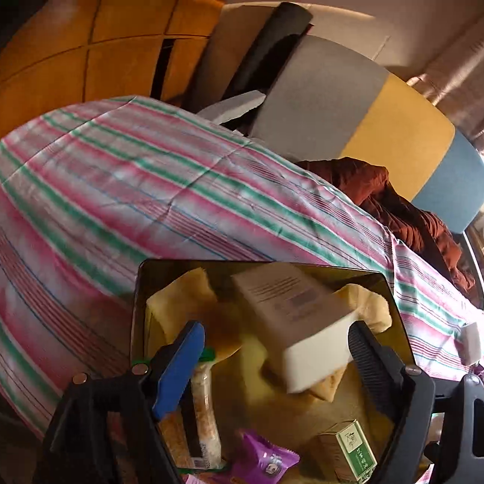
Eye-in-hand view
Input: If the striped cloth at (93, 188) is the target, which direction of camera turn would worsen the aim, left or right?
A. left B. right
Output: B
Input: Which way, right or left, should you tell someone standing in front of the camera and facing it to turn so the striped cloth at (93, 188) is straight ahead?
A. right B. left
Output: A
